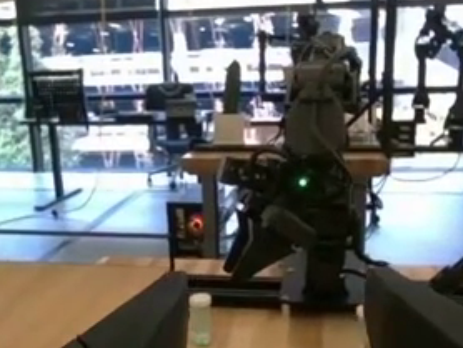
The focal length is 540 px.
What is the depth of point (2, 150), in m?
4.40
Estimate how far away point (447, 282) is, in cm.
73.9
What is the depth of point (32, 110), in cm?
397.1
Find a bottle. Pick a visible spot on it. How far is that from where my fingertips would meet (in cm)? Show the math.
Where the fingertips would meet: at (275, 294), depth ≈ 11.0 cm
Bottle: at (204, 337), depth ≈ 67.2 cm
Forward = object depth - fingertip depth = 67.2 - 11.0 = 56.2 cm
Right of the fingertips ≈ -3.7 cm
Down from the fingertips ≈ 15.2 cm
Straight-line distance = √(forward² + right² + down²) = √(56.2² + (-3.7)² + 15.2²) = 58.3 cm
